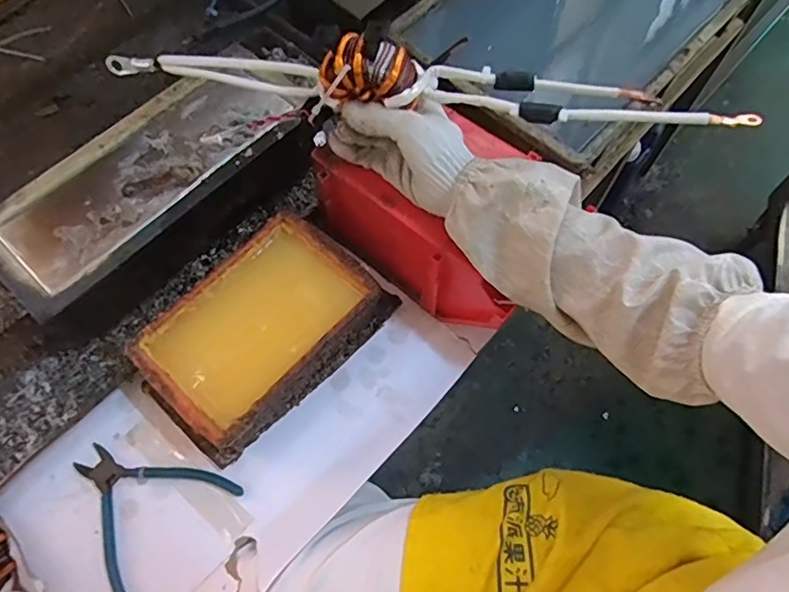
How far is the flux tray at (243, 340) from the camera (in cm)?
53.7
